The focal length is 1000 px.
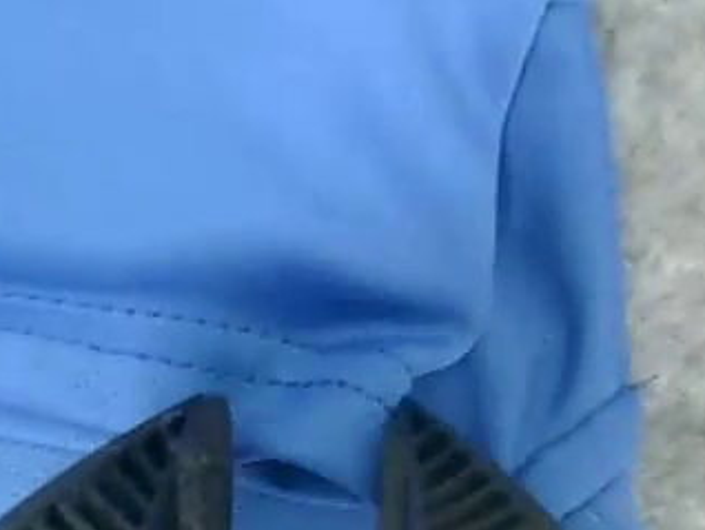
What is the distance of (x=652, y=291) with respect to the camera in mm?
131

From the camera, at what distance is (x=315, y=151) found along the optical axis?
0.401 feet

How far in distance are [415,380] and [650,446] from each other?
0.032m

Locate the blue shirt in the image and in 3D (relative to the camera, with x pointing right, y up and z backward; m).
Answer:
(78, 109), at (-0.033, 0.019, -0.120)

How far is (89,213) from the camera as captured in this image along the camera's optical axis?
12.2 cm

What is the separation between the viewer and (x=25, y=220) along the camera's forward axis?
122mm

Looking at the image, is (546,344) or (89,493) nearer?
(89,493)

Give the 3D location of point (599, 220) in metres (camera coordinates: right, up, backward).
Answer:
(0.031, 0.006, -0.128)

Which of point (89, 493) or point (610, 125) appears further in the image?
point (610, 125)

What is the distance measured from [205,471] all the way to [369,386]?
0.024m

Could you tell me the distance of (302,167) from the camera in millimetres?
122

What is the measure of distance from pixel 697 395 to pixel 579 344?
0.018m

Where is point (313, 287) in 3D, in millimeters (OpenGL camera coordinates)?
(-5, -3, -125)

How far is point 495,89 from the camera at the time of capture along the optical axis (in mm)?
122

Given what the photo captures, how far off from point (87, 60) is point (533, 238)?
0.194 ft

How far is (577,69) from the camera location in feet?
0.409

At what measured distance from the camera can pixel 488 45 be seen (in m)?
0.122
